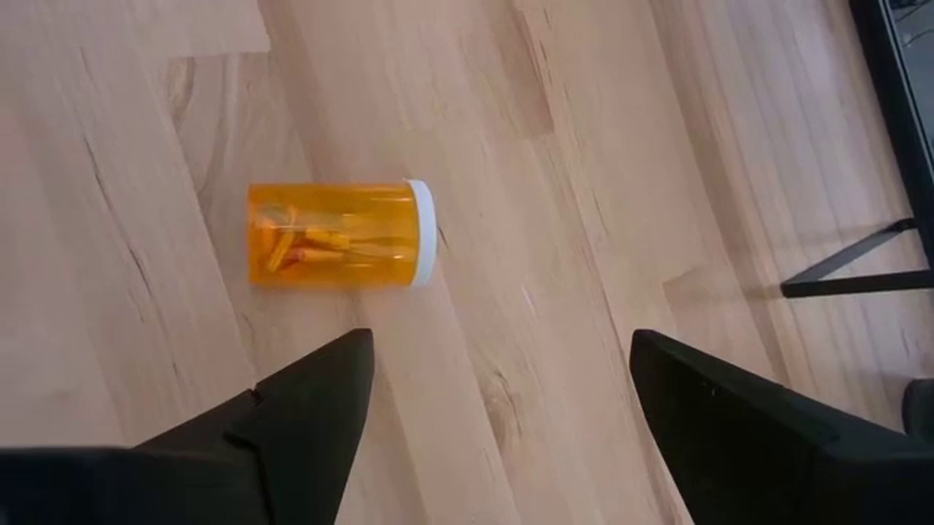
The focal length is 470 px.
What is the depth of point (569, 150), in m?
0.270
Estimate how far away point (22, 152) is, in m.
0.163
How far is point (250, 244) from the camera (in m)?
0.175
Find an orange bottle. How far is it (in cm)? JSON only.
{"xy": [339, 232], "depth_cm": 18.3}
